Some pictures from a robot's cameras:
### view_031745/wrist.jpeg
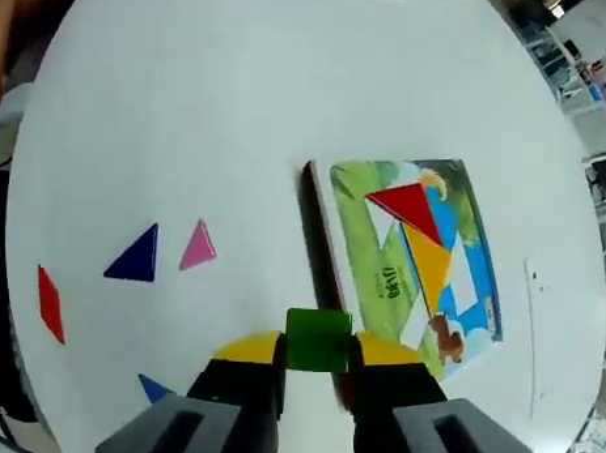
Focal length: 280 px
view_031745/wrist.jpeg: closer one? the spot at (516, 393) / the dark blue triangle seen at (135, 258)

The dark blue triangle seen at (135, 258).

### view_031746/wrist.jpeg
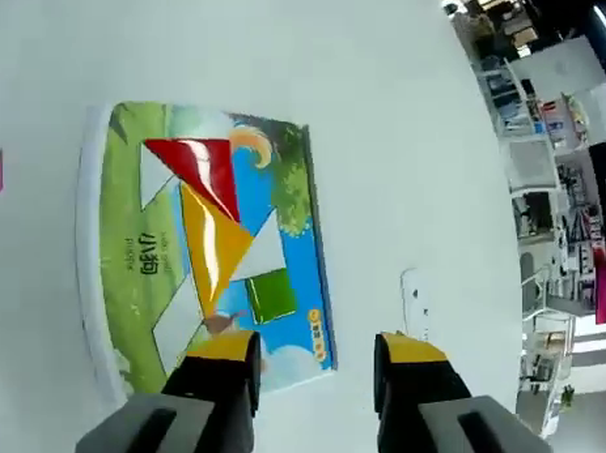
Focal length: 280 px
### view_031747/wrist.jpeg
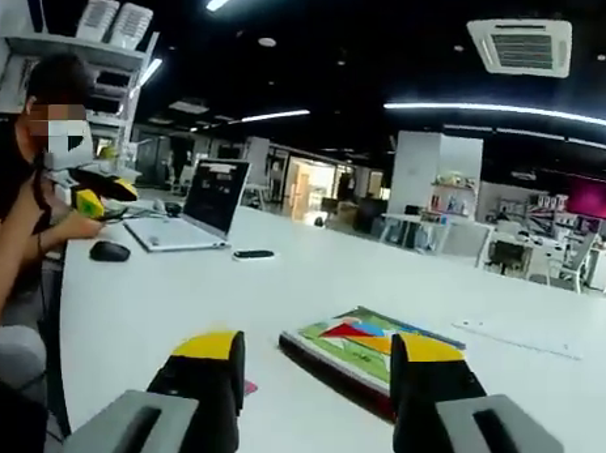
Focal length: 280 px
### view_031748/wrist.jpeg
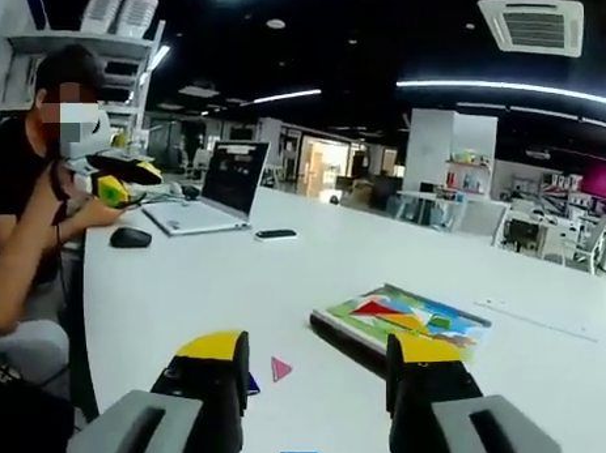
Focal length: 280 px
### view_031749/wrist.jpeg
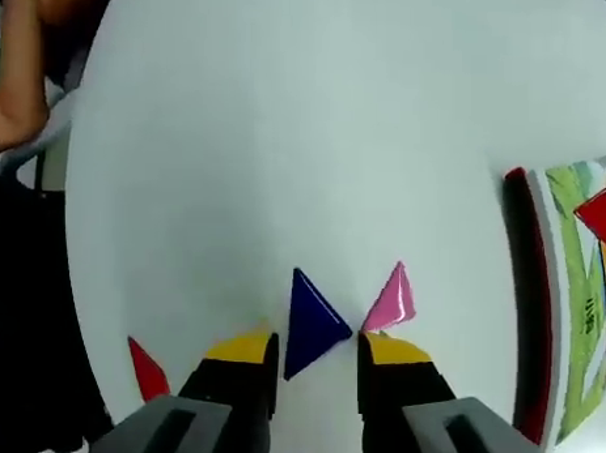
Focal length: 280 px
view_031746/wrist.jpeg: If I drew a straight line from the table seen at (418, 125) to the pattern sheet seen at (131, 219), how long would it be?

38.7 cm.

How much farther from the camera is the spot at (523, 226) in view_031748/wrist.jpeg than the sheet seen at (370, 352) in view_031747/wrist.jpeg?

224.9 cm.

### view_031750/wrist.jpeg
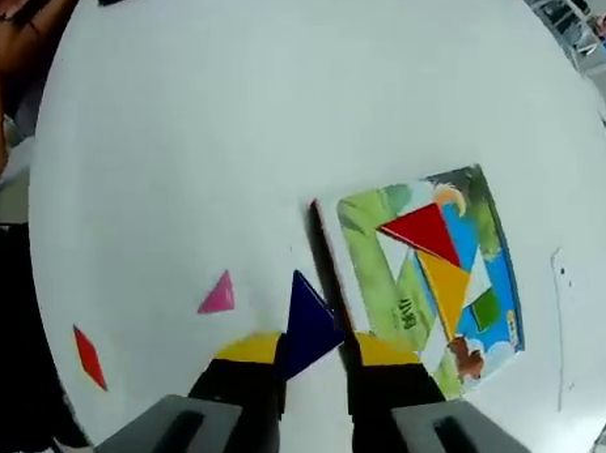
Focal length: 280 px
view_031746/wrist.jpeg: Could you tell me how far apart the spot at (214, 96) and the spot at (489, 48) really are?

539.0 cm.

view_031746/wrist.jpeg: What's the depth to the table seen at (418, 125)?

37.1 cm.

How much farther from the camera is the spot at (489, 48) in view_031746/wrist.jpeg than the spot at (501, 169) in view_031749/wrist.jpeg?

312.9 cm.

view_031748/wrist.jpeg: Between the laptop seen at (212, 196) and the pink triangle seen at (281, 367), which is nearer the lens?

The pink triangle.

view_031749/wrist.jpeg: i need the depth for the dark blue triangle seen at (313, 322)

12.4 cm.

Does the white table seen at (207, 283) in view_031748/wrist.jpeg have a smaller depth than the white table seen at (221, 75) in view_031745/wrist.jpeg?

No.

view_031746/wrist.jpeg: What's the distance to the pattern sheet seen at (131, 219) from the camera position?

14.0 cm.

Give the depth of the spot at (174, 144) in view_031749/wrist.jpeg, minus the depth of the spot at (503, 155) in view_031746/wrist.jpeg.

-128.7 cm.

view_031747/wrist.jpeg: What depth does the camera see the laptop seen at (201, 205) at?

91.3 cm.

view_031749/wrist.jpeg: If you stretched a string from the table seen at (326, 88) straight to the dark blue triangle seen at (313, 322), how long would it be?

12.4 cm.

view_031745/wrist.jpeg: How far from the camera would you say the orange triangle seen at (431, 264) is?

21.3 cm.

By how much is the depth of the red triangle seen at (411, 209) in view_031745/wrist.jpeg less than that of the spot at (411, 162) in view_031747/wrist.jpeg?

477.2 cm.

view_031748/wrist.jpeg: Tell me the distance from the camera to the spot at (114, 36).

137.9 cm.

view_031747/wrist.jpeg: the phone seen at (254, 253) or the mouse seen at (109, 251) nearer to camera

The mouse.

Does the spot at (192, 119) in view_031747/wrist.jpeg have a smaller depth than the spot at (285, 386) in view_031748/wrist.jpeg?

No.

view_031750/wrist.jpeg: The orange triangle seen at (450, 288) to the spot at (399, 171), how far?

11.2 cm.

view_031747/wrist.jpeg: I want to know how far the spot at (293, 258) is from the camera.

79.6 cm.

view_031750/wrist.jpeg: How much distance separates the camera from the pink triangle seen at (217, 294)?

19.7 cm.

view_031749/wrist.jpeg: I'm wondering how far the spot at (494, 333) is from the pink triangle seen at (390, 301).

7.0 cm.

